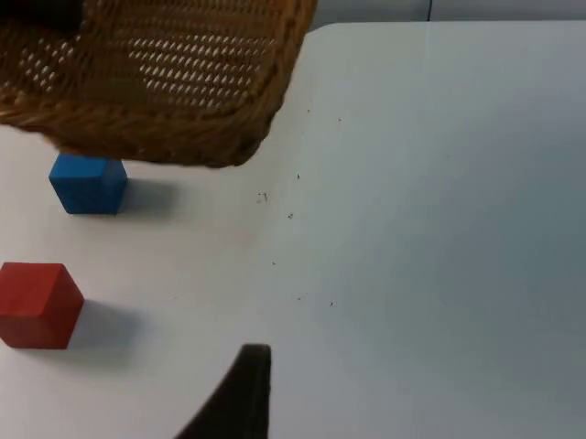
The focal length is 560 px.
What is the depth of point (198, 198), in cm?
55.0
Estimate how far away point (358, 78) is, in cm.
66.7
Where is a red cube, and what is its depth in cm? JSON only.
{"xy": [36, 303], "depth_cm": 41.2}
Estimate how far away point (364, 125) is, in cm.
60.8
